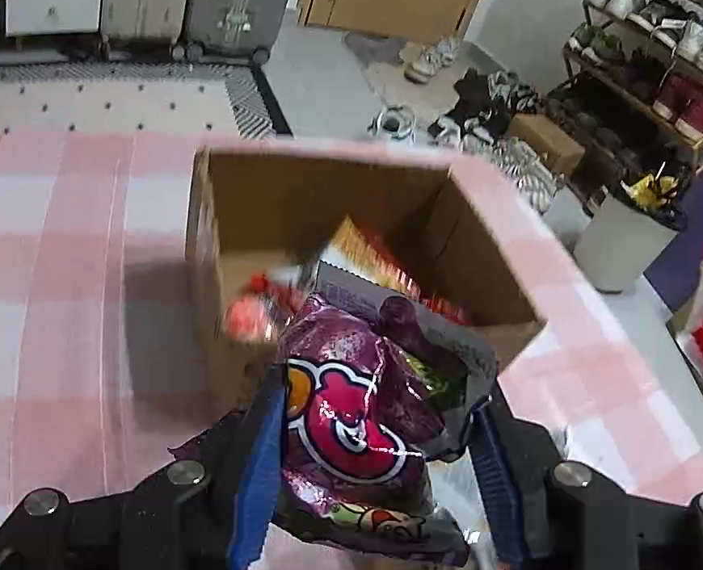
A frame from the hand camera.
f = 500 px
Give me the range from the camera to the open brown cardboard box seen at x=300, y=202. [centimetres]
46.9 cm
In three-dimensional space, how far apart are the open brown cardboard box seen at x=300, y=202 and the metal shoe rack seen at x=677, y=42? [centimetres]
217.8 cm
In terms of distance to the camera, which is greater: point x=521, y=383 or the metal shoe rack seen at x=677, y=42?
the metal shoe rack seen at x=677, y=42
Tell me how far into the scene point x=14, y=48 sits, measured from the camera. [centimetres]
166.0 cm
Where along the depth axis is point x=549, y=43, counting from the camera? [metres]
2.636 m
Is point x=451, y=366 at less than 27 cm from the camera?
yes
